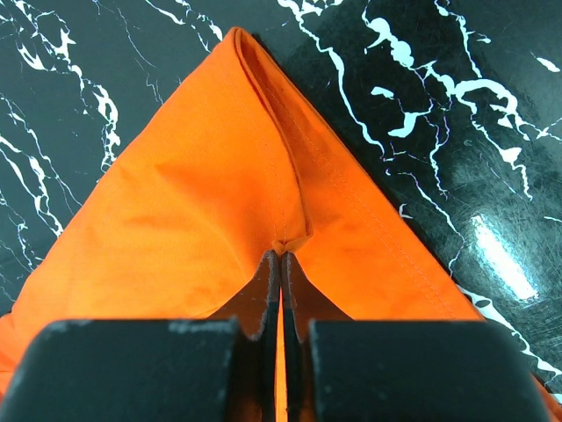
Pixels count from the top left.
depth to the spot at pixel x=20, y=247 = 342 mm
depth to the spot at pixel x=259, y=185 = 200 mm
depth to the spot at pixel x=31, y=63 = 256 mm
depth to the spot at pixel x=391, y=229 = 191 mm
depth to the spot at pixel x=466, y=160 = 169 mm
